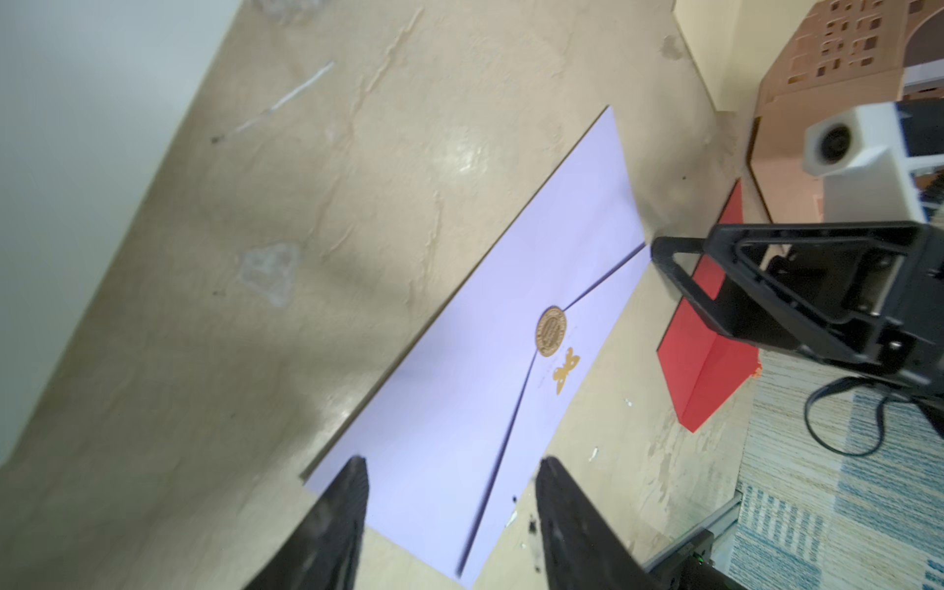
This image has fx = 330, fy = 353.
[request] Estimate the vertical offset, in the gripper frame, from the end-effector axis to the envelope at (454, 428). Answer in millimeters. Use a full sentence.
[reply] The up/down move of the end effector in its own frame that lines it up with the envelope at (454, 428) is 28 millimeters down.
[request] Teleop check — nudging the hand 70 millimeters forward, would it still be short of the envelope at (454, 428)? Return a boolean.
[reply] False
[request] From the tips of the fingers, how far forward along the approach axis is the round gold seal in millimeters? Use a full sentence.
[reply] Projected onto the approach axis, the distance from the fingertips to the round gold seal comes to 87 millimeters.
